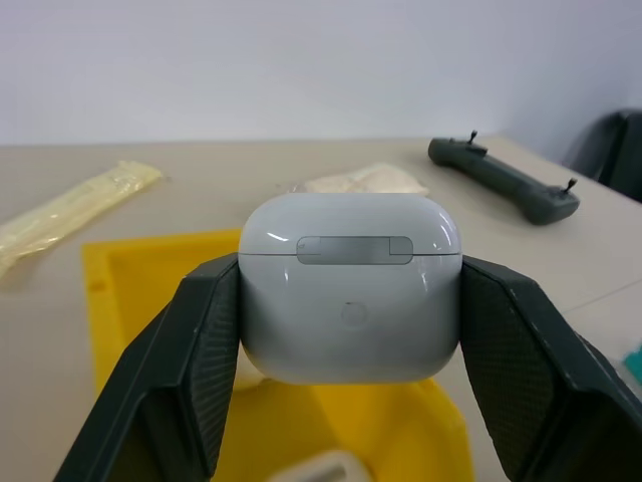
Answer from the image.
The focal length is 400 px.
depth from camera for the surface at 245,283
9 centimetres, roughly.

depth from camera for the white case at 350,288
9 centimetres, roughly.

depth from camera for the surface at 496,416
7 centimetres, roughly.

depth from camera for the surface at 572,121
87 centimetres, roughly.

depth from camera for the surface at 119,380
6 centimetres, roughly.

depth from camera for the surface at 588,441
6 centimetres, roughly.

